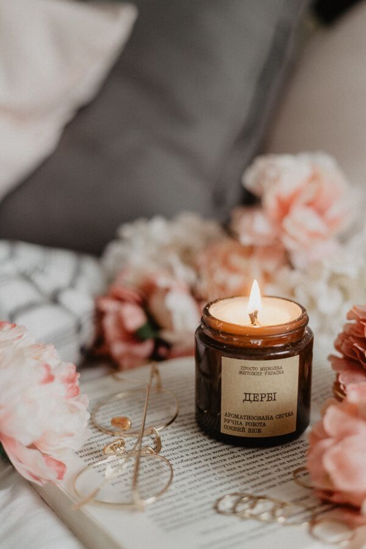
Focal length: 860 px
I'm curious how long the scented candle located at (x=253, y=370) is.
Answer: About 9.3 centimetres.
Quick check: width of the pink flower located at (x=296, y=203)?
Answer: About 8.4 centimetres.
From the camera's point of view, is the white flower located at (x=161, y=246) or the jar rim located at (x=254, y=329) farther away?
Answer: The white flower.
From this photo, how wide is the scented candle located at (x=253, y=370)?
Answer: About 6.5 centimetres.
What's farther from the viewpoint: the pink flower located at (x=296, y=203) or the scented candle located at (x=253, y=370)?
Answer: The pink flower.
